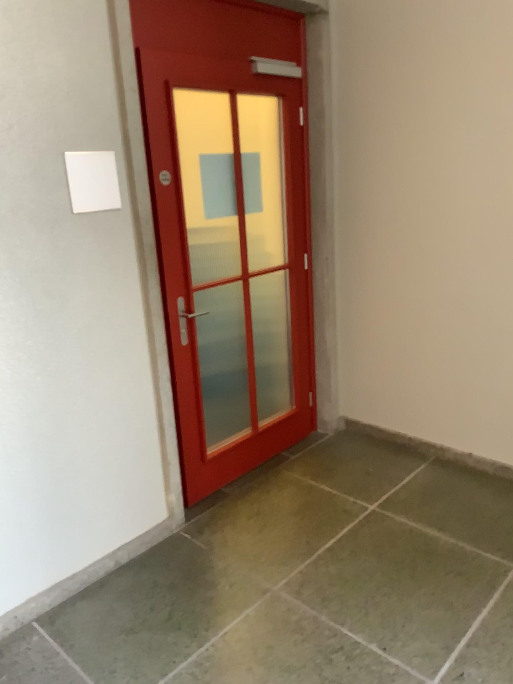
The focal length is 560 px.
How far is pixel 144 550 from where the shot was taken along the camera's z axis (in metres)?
2.50

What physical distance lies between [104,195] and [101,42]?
0.55m

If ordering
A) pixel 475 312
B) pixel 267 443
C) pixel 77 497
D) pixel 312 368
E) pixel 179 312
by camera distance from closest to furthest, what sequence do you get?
1. pixel 77 497
2. pixel 179 312
3. pixel 475 312
4. pixel 267 443
5. pixel 312 368

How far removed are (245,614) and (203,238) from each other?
1643 mm

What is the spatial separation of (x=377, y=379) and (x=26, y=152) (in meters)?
2.31

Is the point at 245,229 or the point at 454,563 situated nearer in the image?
the point at 454,563

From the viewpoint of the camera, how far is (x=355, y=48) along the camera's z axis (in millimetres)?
2971

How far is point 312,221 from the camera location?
3.31 metres

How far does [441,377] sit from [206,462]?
53.9 inches

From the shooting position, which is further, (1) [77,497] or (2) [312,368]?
(2) [312,368]

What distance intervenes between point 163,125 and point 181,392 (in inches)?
47.6

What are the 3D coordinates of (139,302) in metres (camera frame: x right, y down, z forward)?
(-0.49, -0.14, 2.37)

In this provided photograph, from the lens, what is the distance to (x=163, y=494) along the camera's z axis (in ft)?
8.57

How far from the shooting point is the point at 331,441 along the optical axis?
3.47m

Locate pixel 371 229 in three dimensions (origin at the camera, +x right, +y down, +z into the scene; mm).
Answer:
(663, -598, 3189)

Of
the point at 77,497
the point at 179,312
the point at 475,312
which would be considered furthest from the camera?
the point at 475,312

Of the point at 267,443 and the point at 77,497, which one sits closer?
the point at 77,497

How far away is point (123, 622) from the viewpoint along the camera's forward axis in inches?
82.5

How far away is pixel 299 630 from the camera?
2010 mm

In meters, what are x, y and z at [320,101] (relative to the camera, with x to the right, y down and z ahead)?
(0.37, -1.30, 3.13)

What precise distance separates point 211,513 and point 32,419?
1.07 metres

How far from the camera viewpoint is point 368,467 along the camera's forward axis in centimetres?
311

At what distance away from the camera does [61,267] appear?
208cm
